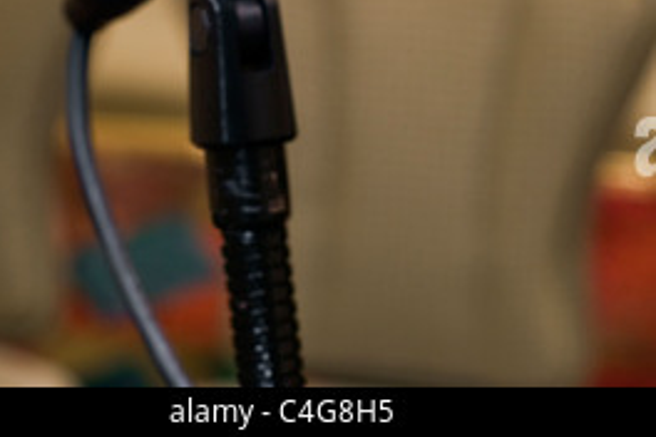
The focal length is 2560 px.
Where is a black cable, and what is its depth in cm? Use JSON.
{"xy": [108, 219], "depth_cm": 58.8}
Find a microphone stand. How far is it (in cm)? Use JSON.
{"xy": [249, 157], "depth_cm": 55.0}
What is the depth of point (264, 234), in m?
0.551
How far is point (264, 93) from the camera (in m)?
0.548
